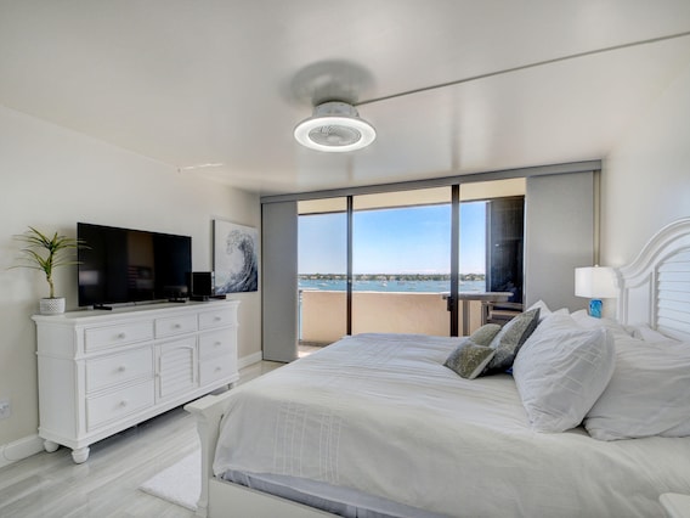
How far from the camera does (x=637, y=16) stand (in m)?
1.51

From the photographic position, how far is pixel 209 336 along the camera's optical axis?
341cm

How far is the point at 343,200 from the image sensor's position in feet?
16.3

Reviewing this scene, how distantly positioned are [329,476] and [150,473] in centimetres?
155

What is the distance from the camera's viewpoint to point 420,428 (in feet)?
4.34

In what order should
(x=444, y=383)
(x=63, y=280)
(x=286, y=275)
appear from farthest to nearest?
(x=286, y=275)
(x=63, y=280)
(x=444, y=383)

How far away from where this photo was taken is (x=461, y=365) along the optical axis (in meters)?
1.99

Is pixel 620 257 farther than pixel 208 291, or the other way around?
pixel 208 291

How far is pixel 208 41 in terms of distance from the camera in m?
1.60

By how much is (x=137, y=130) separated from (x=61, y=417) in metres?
2.17

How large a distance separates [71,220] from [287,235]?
267 cm

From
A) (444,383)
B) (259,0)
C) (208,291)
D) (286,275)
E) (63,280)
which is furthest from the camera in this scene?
(286,275)

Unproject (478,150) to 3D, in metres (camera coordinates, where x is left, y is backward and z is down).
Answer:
(-1.22, -3.20, -1.00)

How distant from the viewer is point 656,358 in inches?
56.7

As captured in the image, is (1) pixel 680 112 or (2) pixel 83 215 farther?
(2) pixel 83 215

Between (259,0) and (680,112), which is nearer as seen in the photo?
(259,0)

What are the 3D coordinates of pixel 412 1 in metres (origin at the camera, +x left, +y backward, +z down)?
(-0.27, -1.39, -1.04)

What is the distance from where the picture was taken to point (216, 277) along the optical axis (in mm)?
4177

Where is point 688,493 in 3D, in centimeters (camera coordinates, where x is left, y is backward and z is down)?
(-103, -108, 71)

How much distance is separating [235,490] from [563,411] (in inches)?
56.9

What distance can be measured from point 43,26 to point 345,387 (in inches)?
84.7

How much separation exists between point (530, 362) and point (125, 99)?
2.78 metres

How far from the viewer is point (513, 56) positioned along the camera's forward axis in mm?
1776
